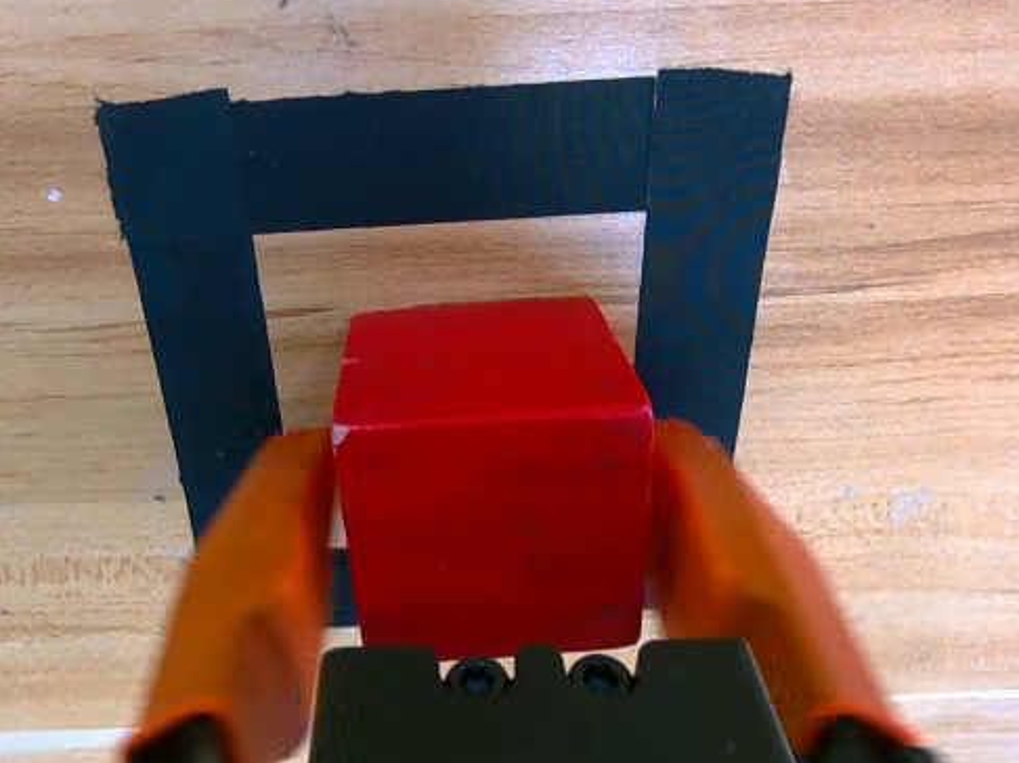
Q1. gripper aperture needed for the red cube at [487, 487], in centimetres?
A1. About 4.1 cm.

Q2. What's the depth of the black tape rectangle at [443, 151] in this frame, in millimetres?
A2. Close to 125 mm.

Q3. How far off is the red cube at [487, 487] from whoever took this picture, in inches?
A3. Around 4.3 in.

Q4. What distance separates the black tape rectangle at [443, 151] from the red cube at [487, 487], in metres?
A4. Around 0.052 m, point to point.

